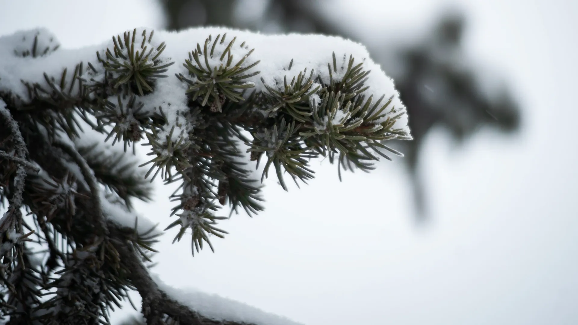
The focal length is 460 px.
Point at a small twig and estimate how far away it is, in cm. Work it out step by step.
Location: (88, 180)
Opposite edges: (62, 141), (108, 232)
Apparent size = sqrt((108 - 62)**2 + (232 - 141)**2) = 102 px
True size ~ 7.5 cm
Depth = focal length * true size / apparent size = 460 * 7.5 / 102 = 33.8 cm
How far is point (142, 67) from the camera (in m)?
0.269
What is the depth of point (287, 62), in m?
0.283
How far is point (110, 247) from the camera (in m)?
0.327
